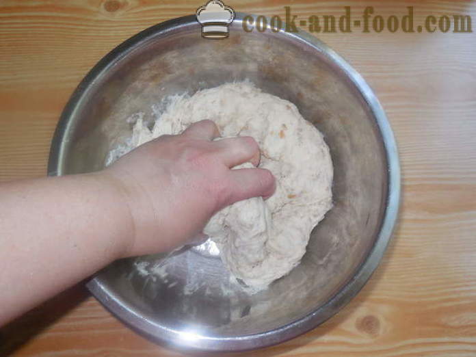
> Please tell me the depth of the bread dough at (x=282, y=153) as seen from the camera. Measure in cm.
Approximately 55.5 cm.
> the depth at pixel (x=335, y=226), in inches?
Roughly 21.6 in.
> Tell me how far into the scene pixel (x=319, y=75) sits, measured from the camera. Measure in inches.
The camera is 20.7 in from pixel (x=319, y=75).
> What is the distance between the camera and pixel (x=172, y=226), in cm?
Depth: 46.2 cm.
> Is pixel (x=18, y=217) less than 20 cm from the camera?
No
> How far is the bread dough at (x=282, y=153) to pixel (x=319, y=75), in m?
Roughly 0.075 m in a straight line.
